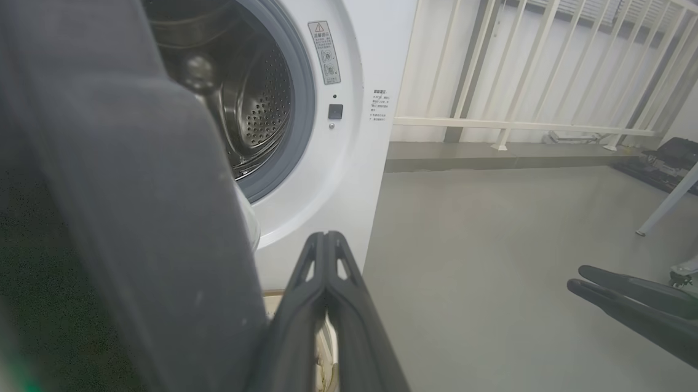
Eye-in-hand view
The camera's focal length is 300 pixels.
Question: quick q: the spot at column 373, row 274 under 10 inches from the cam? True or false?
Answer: False

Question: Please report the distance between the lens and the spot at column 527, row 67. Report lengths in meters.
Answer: Roughly 1.353 meters from the viewpoint.

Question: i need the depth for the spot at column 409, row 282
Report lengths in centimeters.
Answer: The camera is 82.4 centimeters from the spot at column 409, row 282.

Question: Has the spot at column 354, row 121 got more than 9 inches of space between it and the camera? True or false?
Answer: True

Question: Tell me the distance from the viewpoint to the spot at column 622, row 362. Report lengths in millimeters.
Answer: About 682 millimeters from the camera.

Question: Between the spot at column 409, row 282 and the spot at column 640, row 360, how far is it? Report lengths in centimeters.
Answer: Roughly 53.6 centimeters in a straight line.

